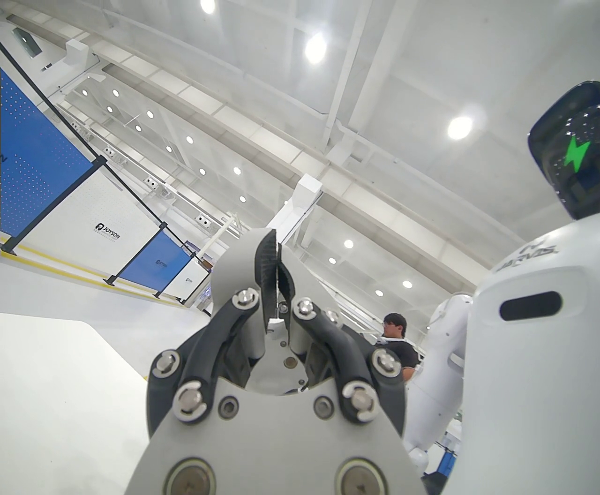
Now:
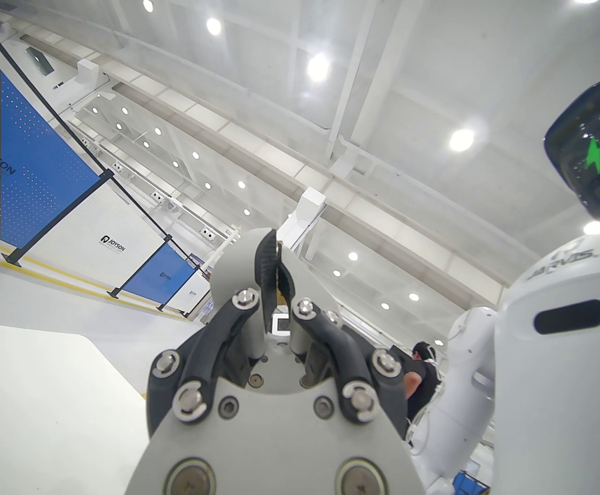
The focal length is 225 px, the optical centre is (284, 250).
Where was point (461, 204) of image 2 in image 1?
[457, 192]
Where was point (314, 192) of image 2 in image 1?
[311, 179]
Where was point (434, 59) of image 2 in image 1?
[434, 44]
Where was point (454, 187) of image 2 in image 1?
[450, 176]
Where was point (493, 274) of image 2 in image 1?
[485, 263]
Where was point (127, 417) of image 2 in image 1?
[130, 397]
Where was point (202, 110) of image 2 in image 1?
[196, 93]
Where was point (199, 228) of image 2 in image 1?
[194, 214]
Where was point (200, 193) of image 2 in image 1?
[195, 179]
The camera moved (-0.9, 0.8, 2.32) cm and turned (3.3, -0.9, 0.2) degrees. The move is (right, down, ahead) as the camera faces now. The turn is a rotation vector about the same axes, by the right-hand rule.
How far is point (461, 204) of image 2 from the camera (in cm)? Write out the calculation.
In image 1: (457, 192)
Lens distortion: too large to triangulate
Depth by eye ≈ 393.9 cm
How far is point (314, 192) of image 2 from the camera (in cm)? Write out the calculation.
In image 1: (311, 179)
Lens distortion: small
Corrected for the turn = (311, 179) rotated by (-3.3, 0.9, -0.2) degrees = (314, 193)
Disparity in y = 193 - 192 = 1 px, too small to triangulate
Depth by eye ≈ 449.0 cm
